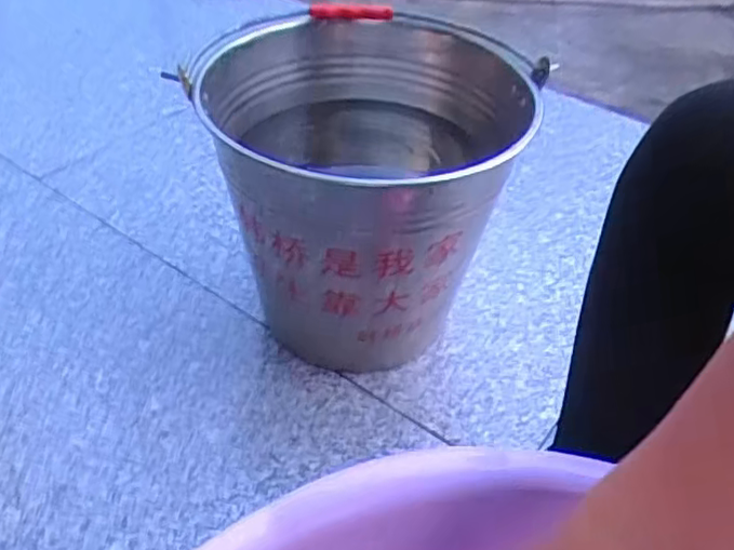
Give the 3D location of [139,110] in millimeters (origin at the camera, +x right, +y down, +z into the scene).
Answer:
(-368, -267, 1103)

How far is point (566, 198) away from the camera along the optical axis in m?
1.00

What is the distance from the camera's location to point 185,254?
877 mm

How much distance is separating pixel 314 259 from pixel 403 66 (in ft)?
0.95

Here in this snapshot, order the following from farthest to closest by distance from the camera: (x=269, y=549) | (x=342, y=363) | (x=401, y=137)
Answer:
(x=401, y=137), (x=342, y=363), (x=269, y=549)

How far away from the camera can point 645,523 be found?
10.67 inches

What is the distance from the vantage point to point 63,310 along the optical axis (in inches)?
31.47

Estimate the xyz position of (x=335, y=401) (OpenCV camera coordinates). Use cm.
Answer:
(-3.3, 13.5, 73.1)

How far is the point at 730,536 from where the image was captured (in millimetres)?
264

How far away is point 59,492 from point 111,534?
0.07m

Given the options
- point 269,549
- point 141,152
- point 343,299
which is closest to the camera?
point 269,549

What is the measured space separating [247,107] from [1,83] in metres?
0.65

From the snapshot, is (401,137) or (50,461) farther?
(401,137)

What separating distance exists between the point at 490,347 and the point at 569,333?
0.10 m

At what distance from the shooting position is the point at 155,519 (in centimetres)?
62.9

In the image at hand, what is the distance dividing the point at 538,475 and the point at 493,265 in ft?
1.52

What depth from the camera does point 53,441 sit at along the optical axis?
678mm

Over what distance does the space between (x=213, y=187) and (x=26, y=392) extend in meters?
0.38

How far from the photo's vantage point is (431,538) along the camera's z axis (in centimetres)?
45.4

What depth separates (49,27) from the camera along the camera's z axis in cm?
130.9

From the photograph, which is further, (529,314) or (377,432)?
(529,314)

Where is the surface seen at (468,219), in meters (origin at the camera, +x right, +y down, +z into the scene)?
(0.090, -0.049, 0.605)

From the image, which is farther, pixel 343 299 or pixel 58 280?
pixel 58 280
